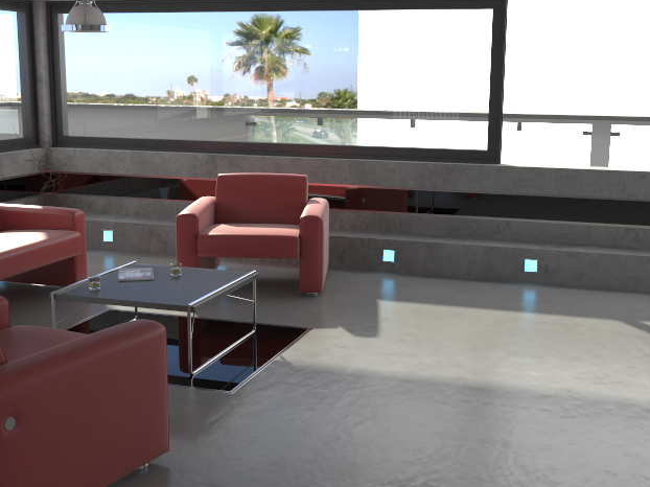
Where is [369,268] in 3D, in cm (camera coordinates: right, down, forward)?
(41, 22, 844)

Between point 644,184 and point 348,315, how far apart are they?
2.96 meters

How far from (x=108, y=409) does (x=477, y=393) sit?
2237 mm

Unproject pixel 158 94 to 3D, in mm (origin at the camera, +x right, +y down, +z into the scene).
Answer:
(-1692, -1512, 9434)

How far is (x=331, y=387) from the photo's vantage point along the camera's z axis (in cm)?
533

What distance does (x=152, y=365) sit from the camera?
4.12 m

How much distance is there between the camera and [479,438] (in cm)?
460

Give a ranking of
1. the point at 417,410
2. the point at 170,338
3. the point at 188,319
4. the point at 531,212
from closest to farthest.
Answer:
the point at 417,410 < the point at 188,319 < the point at 170,338 < the point at 531,212

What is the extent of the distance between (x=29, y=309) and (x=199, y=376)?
211 cm

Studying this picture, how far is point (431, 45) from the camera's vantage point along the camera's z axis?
27.9ft

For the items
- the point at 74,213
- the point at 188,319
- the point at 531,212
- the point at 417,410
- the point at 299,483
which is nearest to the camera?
the point at 299,483

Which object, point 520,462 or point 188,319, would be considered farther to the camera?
point 188,319

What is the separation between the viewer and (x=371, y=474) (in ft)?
13.7

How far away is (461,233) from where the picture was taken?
335 inches

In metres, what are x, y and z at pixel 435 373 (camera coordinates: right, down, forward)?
(0.67, 0.79, 5.58)

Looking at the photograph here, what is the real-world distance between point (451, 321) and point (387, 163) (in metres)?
2.31

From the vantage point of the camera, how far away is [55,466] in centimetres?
364

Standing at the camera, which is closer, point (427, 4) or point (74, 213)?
point (74, 213)

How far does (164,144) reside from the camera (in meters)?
9.45

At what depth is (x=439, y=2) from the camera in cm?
835

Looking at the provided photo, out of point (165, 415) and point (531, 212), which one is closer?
point (165, 415)

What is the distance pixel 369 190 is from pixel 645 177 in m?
2.46

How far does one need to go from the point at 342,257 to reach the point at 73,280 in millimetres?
2409
